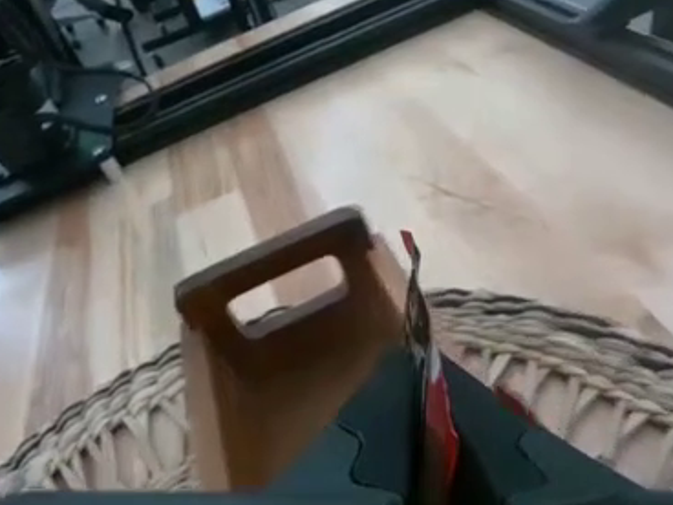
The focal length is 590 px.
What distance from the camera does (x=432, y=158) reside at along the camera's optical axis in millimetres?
335

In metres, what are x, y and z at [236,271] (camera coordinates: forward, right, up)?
(0.197, -0.033, -0.006)

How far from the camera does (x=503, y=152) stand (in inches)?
12.45

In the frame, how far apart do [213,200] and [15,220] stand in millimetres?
173

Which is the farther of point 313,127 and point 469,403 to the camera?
point 313,127

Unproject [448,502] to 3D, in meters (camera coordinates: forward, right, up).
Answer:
(0.078, 0.015, -0.034)

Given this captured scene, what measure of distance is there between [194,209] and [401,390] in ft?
1.016

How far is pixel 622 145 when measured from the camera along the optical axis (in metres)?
0.290

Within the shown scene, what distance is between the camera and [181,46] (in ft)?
10.117

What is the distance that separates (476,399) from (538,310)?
0.161m

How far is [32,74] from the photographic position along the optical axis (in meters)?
0.427

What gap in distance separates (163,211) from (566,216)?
24.8 centimetres

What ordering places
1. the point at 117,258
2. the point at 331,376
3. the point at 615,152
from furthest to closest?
the point at 117,258
the point at 615,152
the point at 331,376

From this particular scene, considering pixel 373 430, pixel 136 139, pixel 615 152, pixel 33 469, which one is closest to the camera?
pixel 373 430

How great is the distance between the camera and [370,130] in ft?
1.245

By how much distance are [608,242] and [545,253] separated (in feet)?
0.084

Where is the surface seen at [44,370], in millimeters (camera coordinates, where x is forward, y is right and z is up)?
(306, -149, -61)

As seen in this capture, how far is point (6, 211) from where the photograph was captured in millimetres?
438

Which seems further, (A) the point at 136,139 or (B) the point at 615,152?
(A) the point at 136,139

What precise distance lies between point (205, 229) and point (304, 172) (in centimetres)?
6.9

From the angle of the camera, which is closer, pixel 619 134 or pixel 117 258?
pixel 619 134

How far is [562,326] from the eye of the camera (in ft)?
0.722

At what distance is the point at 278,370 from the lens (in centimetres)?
22.0
